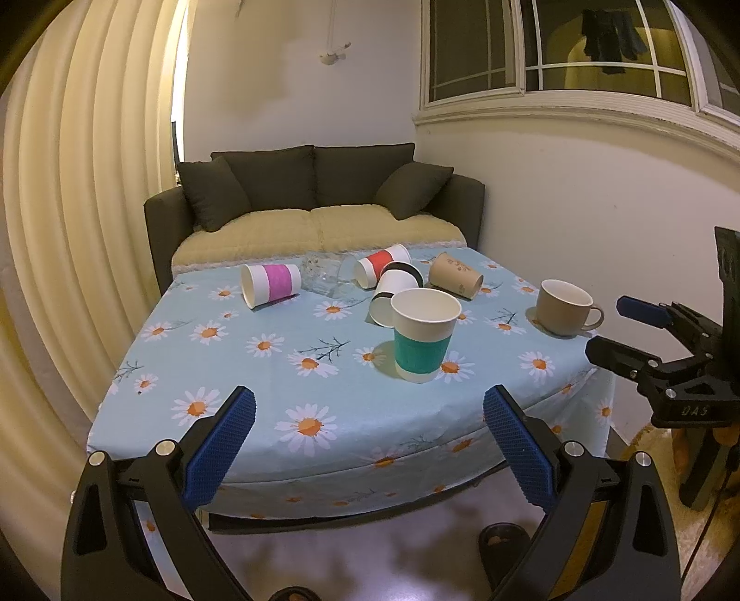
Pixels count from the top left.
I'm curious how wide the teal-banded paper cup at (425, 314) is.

Approx. 2.4 inches.

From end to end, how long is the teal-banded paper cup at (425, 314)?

Approx. 4.1 inches.

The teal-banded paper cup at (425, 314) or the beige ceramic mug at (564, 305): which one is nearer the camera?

The teal-banded paper cup.

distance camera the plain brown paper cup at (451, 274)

Approx. 19.4 inches.

